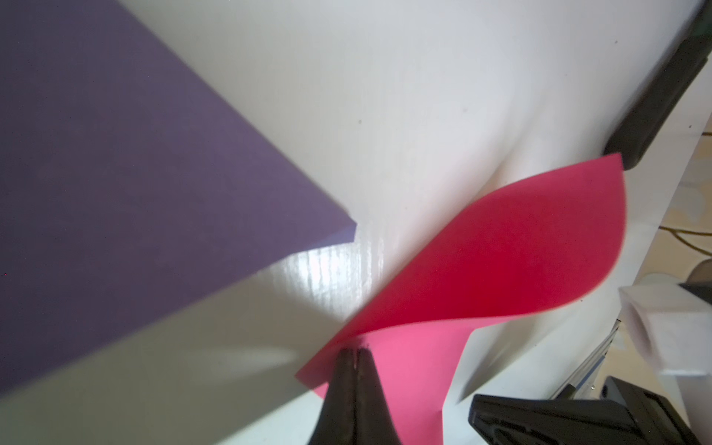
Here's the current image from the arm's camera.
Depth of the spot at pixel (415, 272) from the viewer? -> ~10.0 cm
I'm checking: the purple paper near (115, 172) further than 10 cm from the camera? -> Nope
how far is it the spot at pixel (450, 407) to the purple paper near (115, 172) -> ~21.6 cm
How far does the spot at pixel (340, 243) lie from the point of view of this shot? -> ~8.0 cm
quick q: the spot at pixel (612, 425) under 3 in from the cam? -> Nope
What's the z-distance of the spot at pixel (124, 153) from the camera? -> ~4.7 cm
